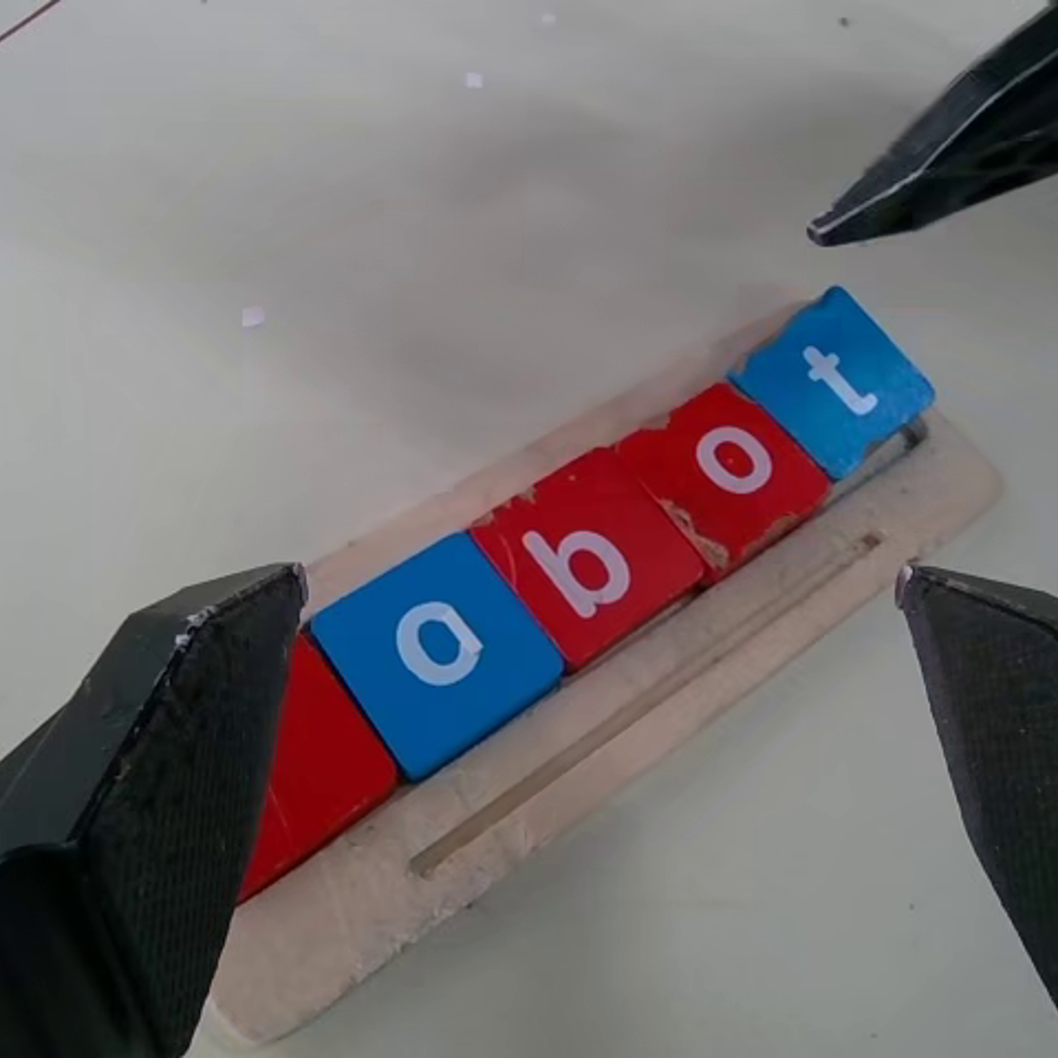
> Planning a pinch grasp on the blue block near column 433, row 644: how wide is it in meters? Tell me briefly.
Maybe 0.031 m.
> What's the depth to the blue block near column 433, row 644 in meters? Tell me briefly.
I'd say 0.143 m.
